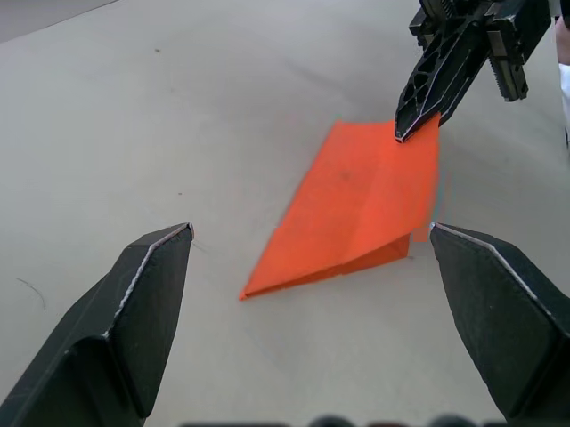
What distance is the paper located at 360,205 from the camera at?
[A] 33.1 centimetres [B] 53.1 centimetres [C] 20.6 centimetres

[C]

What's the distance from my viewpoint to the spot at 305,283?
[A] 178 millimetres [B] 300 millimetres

[A]

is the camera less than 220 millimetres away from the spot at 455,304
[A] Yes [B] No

[A]

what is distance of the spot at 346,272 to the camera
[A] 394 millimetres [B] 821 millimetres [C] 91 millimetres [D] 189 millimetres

[D]

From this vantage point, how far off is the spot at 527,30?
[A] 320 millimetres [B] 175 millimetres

[B]

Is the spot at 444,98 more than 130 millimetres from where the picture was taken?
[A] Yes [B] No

[A]

